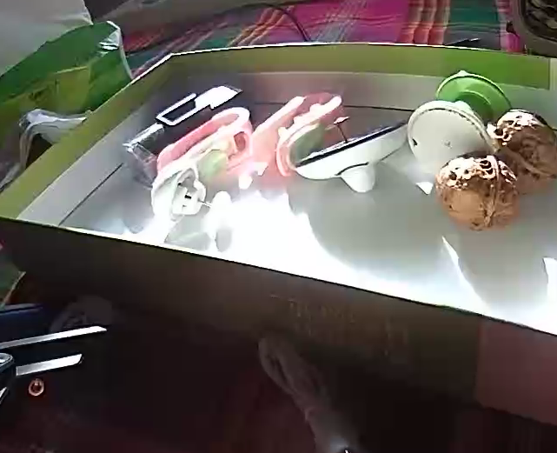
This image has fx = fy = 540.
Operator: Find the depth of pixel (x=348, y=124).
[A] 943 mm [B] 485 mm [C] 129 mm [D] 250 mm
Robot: D
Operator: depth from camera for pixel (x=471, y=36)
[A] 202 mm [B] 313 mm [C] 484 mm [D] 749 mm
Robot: B
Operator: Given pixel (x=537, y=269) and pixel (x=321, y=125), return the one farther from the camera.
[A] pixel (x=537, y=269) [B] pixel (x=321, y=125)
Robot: B
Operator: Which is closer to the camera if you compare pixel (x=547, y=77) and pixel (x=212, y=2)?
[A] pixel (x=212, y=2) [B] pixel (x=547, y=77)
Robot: B
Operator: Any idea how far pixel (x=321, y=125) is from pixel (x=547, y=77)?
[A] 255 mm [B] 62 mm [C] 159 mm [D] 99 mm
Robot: D
